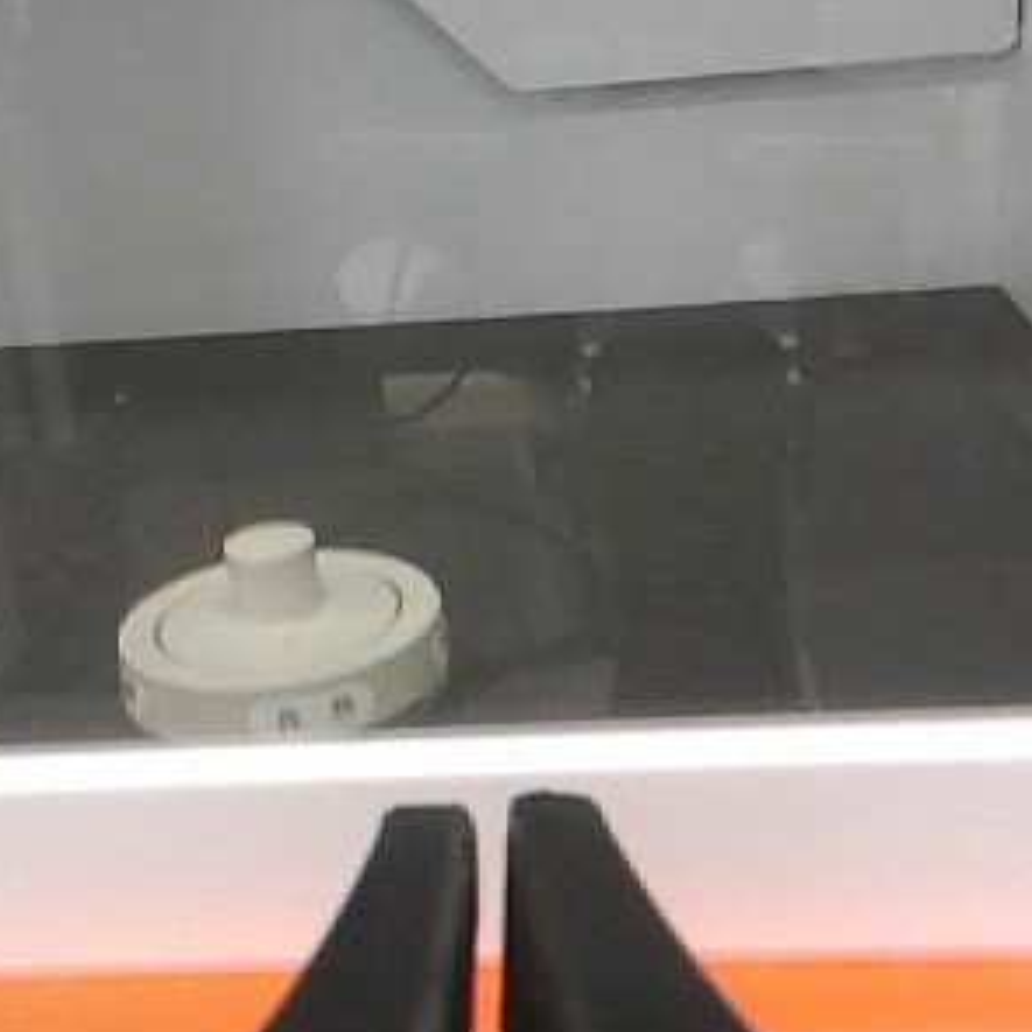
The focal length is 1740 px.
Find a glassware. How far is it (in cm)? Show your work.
Location: (278, 638)
Endpoints: (120, 629), (446, 629)
Apparent size = 446 - 120 = 326 px
Real size ~ 8.2 cm
Depth = focal length * real size / apparent size = 1740 * 8.2 / 326 = 43.8 cm
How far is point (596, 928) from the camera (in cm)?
9.5
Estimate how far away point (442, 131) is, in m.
0.97
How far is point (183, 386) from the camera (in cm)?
92.5
